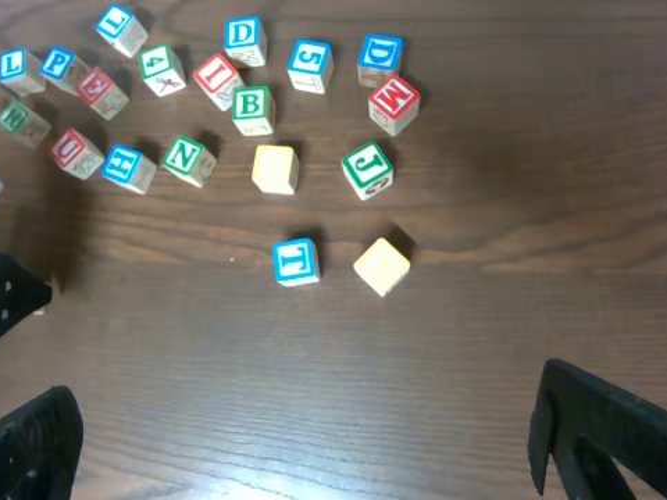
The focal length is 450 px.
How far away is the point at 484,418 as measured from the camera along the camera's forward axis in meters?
0.333

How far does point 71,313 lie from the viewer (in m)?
0.385

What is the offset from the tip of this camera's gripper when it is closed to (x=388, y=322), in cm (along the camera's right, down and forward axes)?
(5.0, 2.2, 25.9)

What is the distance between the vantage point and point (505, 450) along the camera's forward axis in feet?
1.075

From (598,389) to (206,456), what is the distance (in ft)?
1.095

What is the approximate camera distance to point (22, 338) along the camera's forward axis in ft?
1.264

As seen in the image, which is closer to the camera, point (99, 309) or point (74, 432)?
point (74, 432)

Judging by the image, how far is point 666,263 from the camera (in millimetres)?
341

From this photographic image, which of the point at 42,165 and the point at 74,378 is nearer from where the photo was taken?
the point at 74,378

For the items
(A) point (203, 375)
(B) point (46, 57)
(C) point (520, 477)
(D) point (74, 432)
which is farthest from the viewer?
(B) point (46, 57)

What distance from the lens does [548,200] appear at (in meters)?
0.358

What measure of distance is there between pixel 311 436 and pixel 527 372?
164mm

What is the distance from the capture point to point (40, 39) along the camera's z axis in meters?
0.449

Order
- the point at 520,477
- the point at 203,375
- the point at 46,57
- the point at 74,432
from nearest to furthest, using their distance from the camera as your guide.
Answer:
1. the point at 74,432
2. the point at 520,477
3. the point at 203,375
4. the point at 46,57

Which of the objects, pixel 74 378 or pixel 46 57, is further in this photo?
pixel 46 57

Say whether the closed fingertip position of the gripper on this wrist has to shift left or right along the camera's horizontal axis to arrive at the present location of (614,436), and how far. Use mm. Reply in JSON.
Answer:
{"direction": "right", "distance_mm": 54}

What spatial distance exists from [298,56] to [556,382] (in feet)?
1.131

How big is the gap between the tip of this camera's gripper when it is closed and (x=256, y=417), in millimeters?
278

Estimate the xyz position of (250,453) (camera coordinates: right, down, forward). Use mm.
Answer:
(-64, 158, 345)

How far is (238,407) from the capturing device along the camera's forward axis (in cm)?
35.3

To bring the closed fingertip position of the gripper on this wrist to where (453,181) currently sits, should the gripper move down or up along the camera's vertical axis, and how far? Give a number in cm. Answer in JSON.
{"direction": "up", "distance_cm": 8.9}

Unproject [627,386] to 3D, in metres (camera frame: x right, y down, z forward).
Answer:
(0.202, 0.094, 0.327)

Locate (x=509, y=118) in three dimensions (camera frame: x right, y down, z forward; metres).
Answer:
(0.141, -0.106, 0.375)

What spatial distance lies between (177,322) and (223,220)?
0.314ft

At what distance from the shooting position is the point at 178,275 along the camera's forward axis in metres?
0.380

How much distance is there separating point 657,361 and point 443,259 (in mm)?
157

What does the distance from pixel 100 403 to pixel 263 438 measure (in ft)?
0.475
